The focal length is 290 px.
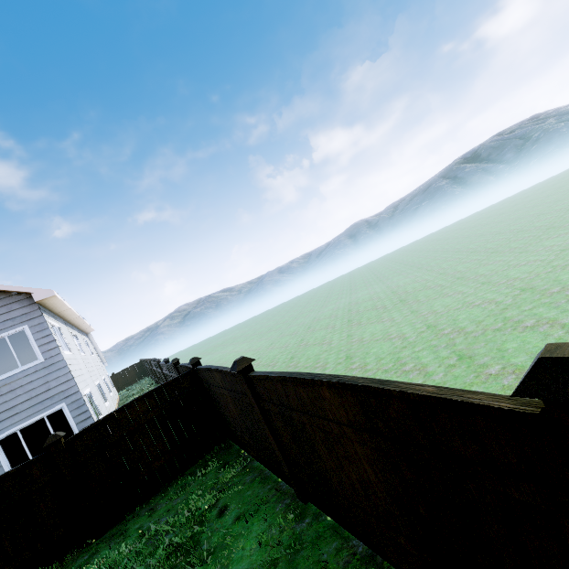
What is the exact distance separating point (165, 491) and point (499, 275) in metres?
11.9

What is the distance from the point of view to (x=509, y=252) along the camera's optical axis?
1300 centimetres

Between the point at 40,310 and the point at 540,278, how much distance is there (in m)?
16.0

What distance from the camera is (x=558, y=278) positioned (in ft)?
24.7

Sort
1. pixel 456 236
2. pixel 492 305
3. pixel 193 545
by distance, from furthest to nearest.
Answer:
pixel 456 236
pixel 492 305
pixel 193 545

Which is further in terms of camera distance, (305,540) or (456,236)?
(456,236)

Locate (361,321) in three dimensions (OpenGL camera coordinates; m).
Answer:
(3.40, -1.64, -12.92)

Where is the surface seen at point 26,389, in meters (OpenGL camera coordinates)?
(-8.62, -3.51, -9.81)

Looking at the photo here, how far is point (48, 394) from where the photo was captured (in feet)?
32.9

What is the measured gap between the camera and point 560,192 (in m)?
23.3

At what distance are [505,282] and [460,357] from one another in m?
4.91

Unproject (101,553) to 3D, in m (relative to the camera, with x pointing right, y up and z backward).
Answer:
(-3.34, -4.90, -5.37)

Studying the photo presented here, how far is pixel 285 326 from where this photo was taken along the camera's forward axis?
2299 centimetres

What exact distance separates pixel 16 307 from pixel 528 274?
55.0 feet

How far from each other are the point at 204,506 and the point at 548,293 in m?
8.74

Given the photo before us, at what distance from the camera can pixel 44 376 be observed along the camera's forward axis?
1010 centimetres

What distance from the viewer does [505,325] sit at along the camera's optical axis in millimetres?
6442

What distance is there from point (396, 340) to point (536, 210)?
19.6 m

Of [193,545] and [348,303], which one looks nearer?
[193,545]

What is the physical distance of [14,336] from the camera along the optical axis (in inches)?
393

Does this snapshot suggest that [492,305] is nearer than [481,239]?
Yes

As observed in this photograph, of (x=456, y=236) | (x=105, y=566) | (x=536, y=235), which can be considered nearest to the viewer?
(x=105, y=566)

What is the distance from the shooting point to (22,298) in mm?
10249
